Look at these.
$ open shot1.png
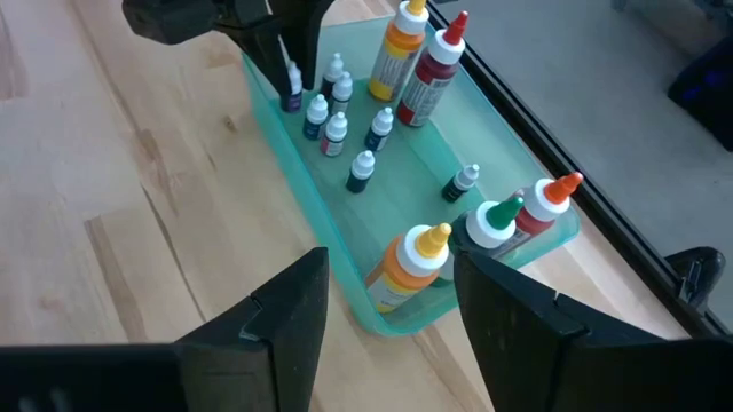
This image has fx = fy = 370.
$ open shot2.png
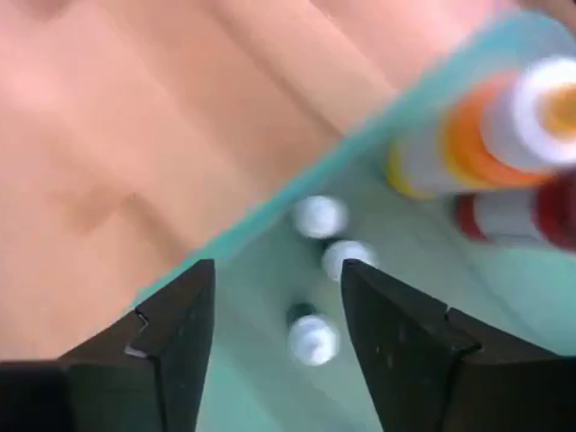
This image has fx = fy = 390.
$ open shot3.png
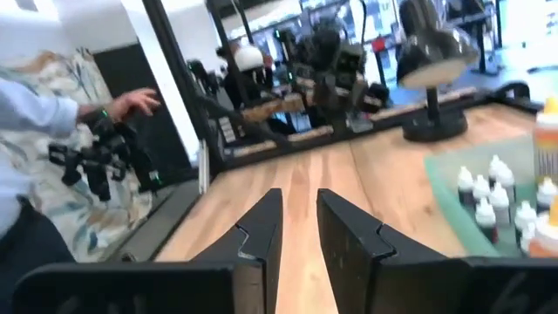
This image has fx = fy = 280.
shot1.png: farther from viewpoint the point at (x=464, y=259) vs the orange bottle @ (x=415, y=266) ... the orange bottle @ (x=415, y=266)
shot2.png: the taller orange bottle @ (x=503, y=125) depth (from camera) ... 0.115 meters
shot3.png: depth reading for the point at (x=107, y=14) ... 1.565 meters
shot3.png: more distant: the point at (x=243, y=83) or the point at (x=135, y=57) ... the point at (x=135, y=57)
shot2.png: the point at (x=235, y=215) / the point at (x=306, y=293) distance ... 0.052 meters
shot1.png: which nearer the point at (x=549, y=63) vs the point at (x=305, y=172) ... the point at (x=305, y=172)
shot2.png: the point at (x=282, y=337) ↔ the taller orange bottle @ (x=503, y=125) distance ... 0.134 meters
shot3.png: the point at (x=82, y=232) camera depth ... 1.442 meters
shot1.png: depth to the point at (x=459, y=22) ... 0.280 meters
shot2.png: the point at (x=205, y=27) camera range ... 0.195 meters
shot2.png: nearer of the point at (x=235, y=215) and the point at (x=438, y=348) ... the point at (x=438, y=348)
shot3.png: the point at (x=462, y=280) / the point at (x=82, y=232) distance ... 1.784 meters
